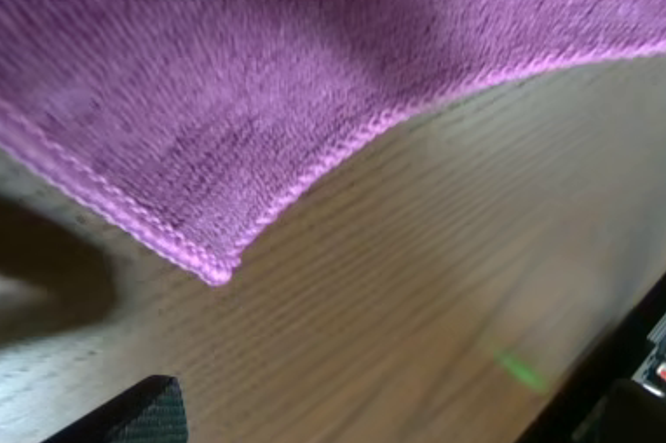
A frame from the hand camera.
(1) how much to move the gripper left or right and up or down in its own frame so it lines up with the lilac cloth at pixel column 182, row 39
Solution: 3 cm left, 6 cm up.
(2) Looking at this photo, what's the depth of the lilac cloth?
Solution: 8 cm.
